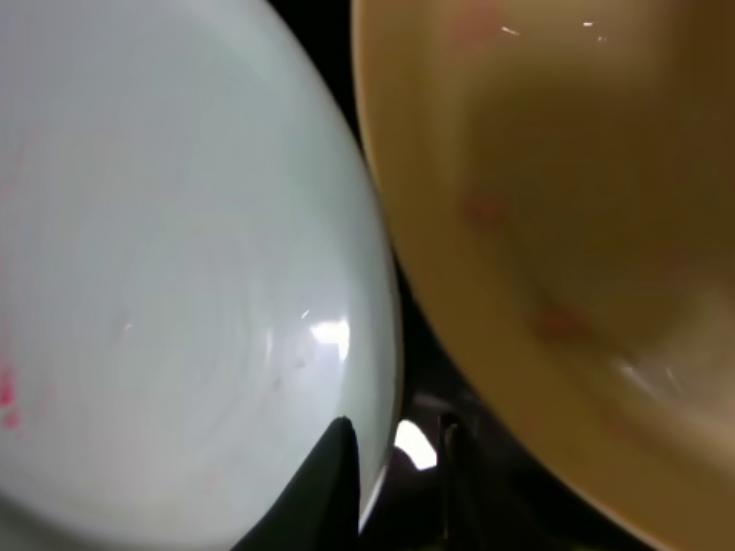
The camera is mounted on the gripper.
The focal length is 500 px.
The camera sees the mint plate at column 127, row 276 at a depth of 12.2 cm.
From the mint plate at column 127, row 276 to point column 150, row 42 it is 5.4 cm.
The camera is separated from the yellow plate at column 633, row 230 by 9.2 cm.
The depth at point column 720, row 78 is 8.3 cm.
By my estimate, point column 150, row 42 is 10.5 cm from the camera.
